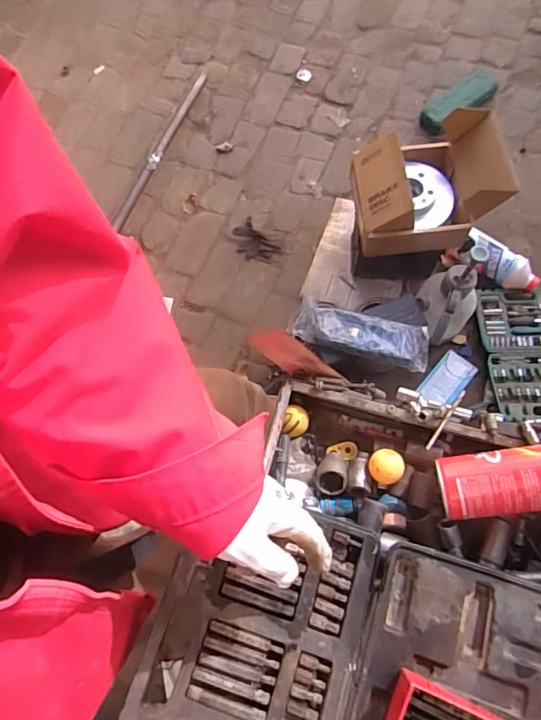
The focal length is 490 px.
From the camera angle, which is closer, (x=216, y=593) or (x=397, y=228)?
(x=216, y=593)

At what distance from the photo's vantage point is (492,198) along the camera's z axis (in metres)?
1.09

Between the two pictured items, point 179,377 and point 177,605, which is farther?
point 177,605

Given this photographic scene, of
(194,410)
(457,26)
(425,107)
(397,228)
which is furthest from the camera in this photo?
(457,26)

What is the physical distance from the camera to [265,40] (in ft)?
5.74

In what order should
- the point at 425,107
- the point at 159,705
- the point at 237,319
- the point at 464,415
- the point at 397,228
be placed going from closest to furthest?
the point at 159,705 → the point at 464,415 → the point at 397,228 → the point at 237,319 → the point at 425,107

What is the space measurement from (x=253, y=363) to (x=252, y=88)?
1.02 m

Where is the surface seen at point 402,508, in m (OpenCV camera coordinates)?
(0.147, 0.166, 0.545)

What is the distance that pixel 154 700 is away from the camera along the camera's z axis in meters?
0.45

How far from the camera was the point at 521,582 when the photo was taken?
18.63 inches

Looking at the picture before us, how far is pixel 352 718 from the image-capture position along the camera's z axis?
44.3cm

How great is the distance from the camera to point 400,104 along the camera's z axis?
1663mm

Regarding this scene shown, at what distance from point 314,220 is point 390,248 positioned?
1.246 ft

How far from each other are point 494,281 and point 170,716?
1.27m

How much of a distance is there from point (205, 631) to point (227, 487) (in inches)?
7.75

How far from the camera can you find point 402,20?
1.82 meters

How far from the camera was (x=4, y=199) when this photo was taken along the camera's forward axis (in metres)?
0.26

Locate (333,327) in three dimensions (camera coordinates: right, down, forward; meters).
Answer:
(0.148, -0.077, 1.146)

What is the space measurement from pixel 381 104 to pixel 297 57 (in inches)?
14.07

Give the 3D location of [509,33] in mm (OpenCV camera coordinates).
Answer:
(858, -1177, 1750)

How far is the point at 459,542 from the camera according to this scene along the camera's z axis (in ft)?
1.71

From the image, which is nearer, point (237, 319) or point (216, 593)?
point (216, 593)

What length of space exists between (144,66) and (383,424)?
1.68m
